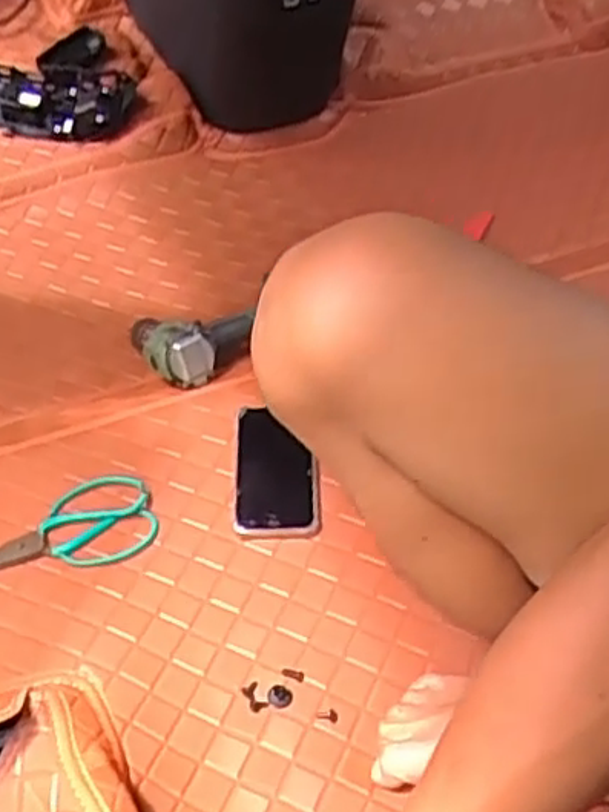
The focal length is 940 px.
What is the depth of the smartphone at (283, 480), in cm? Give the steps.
Edge pixels: (265, 407), (265, 537)
Physical span parallel to the image plane: about 12.4 cm
Span in pixels = 537 - 407 = 130 px
Depth = focal length * physical span / span in pixels = 940 * 12.4 / 130 = 89.7 cm
